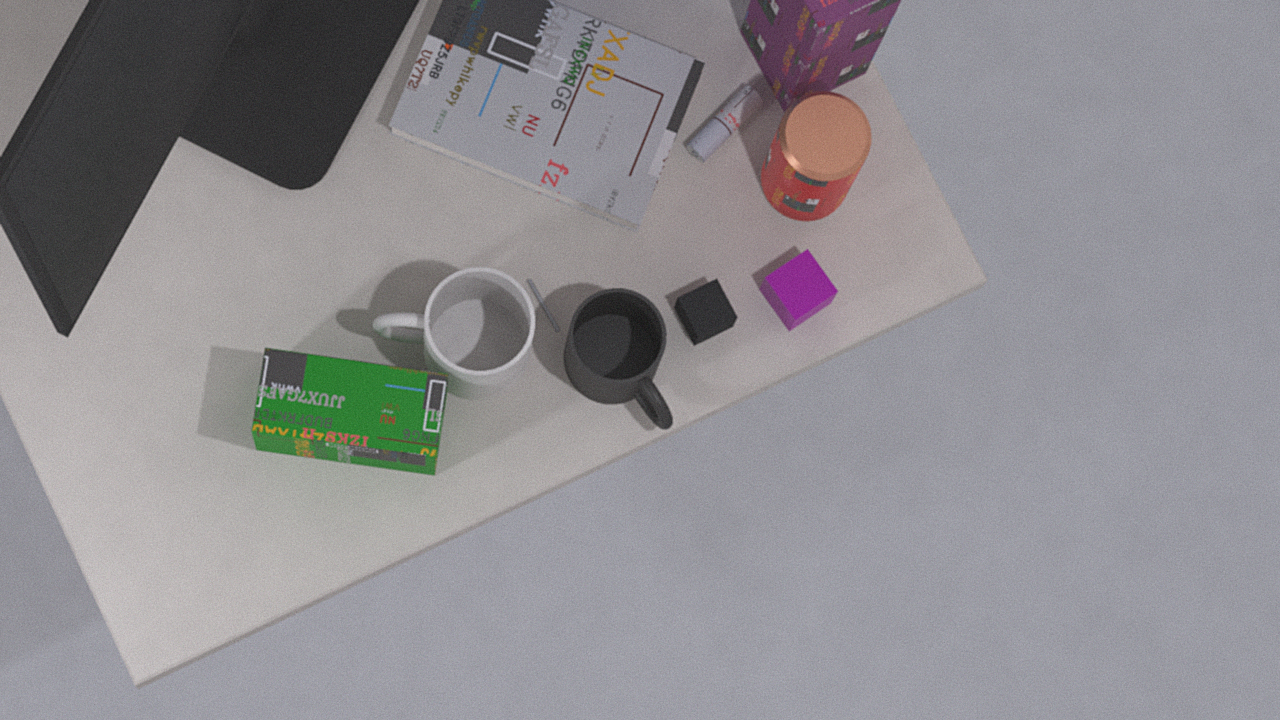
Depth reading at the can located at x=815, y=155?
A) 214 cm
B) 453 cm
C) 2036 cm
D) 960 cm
A
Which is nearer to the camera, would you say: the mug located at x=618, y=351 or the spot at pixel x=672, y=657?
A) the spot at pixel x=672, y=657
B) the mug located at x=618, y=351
B
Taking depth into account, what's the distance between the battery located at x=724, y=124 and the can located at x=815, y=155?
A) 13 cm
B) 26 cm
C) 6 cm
A
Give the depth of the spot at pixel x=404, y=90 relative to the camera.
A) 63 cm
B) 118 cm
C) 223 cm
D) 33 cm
C
